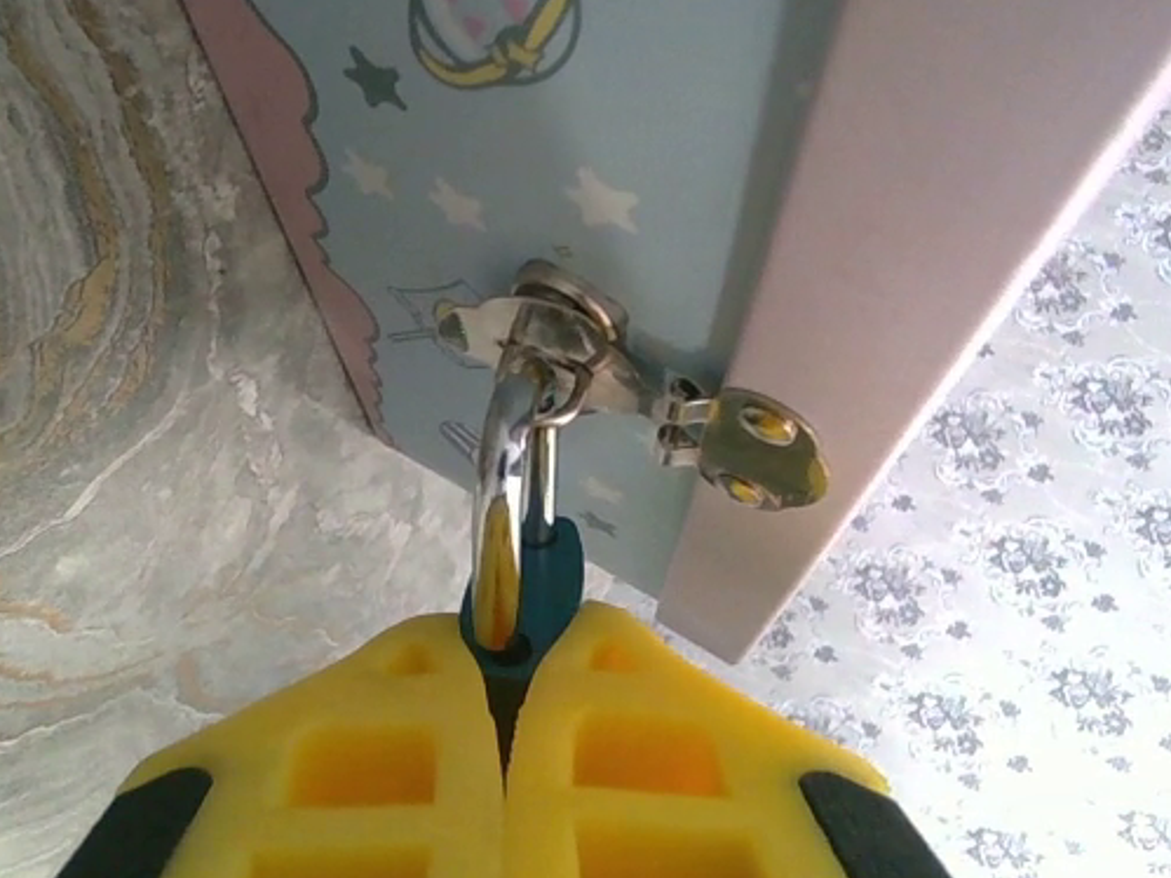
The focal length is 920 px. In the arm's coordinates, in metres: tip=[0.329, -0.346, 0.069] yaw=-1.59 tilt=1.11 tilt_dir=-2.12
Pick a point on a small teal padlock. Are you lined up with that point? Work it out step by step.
Small teal padlock: at (538, 585)
Going straight down, the gripper lands at: (121, 447)
Offset right in the image ≈ 0.007 m
Offset up in the image ≈ 0.009 m (as if seen from straight overhead; perspective puts the point's pixel below the landing spot)
Image right, in the arm's axes = (cos(yaw), sin(yaw)) = (cos(-1.59), sin(-1.59)) = (-0.019, -1.000)
Image up, in the arm's axes = (-sin(yaw), cos(yaw)) = (1.000, -0.019)
Move = offset right * image right + offset up * image up = 0.007 * (-0.019, -1.000) + 0.009 * (1.000, -0.019) = (0.009, -0.007) m
Goal = tip + move = (0.329, -0.346) + (0.009, -0.007) = (0.338, -0.353) m
Distance to move = sqrt(0.009^2 + (-0.007)^2) = 0.011 m
Lined up (within 0.02 m)? 0.011 < 0.02, so yes
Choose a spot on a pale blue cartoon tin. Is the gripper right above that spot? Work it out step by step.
Pale blue cartoon tin: at (501, 116)
Going straight down, the gripper lands at: (121, 447)
Offset right in the image ≈ 0.023 m
Offset up in the image ≈ 0.048 m
Image right, in the arm's axes = (cos(yaw), sin(yaw)) = (cos(-1.59), sin(-1.59)) = (-0.019, -1.000)
Image up, in the arm's axes = (-sin(yaw), cos(yaw)) = (1.000, -0.019)
Move = offset right * image right + offset up * image up = 0.023 * (-0.019, -1.000) + 0.048 * (1.000, -0.019) = (0.048, -0.024) m
Goal = tip + move = (0.329, -0.346) + (0.048, -0.024) = (0.377, -0.370) m
Distance to move = sqrt(0.048^2 + (-0.024)^2) = 0.054 m
Lined up (within 0.02 m)? 0.054 >= 0.02, so no
